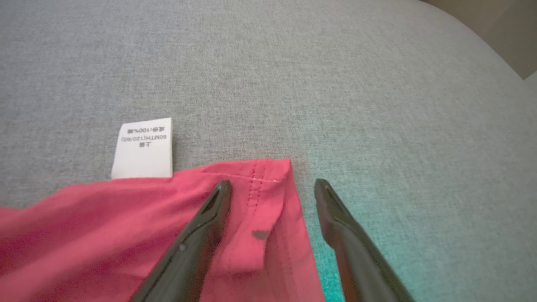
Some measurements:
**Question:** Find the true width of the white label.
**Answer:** 0.027 meters

